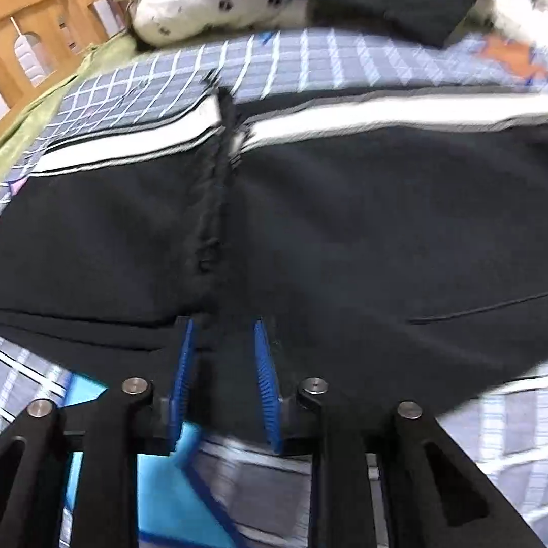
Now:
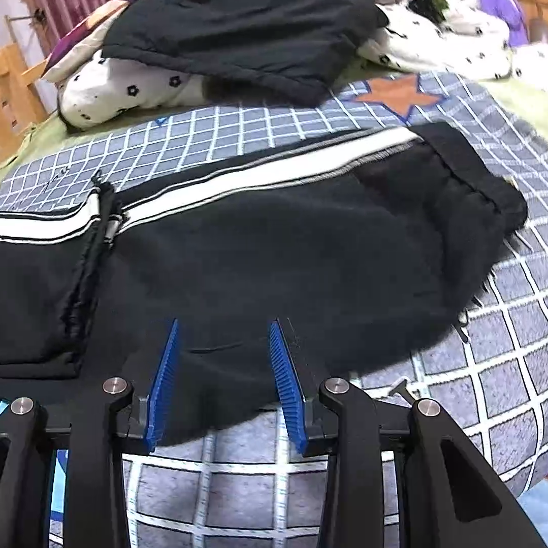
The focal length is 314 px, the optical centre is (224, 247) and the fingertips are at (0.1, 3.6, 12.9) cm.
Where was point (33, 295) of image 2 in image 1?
[129, 232]
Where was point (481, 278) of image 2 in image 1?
out of view
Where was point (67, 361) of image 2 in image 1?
[198, 326]
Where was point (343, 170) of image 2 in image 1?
[501, 127]
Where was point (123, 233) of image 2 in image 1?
[247, 153]
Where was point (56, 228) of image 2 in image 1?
[146, 141]
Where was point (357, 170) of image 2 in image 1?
[518, 131]
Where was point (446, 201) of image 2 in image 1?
out of view
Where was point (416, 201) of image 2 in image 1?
out of view
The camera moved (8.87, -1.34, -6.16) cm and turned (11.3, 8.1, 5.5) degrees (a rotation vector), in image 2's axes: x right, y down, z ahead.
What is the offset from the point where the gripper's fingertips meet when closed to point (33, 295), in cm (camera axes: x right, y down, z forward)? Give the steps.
In image 1: (129, 232)
Lens distortion: too large to triangulate
Estimated depth ~ 23.6 cm
Right of the camera ~ -16.7 cm
Down from the camera ~ 4.2 cm
Offset = (right, down, depth) - fingertips = (-16.7, 4.2, 23.6) - (0.1, 3.6, 12.9) = (-16.8, 0.6, 10.7) cm
Between the fingers? no
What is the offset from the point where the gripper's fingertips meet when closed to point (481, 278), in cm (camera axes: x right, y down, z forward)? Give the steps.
In image 1: out of view, so can't triangulate
Estimated depth ~ 15.4 cm
Right of the camera ~ 16.9 cm
Down from the camera ~ 2.0 cm
Offset = (right, down, depth) - fingertips = (16.9, 2.0, 15.4) - (0.1, 3.6, 12.9) = (16.8, -1.6, 2.5) cm
Between the fingers? no
